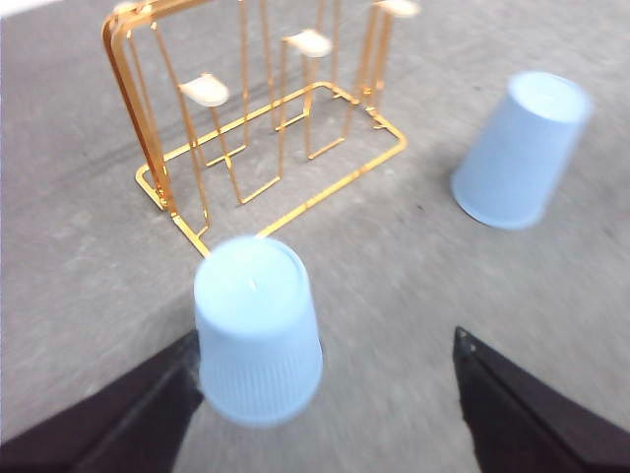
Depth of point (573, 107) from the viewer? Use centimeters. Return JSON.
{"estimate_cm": 32.3}
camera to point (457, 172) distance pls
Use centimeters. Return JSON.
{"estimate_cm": 41.6}
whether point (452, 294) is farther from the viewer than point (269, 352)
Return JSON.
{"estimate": true}
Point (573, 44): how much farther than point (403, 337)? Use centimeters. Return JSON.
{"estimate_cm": 24.1}
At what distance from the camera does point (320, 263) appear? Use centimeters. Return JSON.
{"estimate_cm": 36.2}
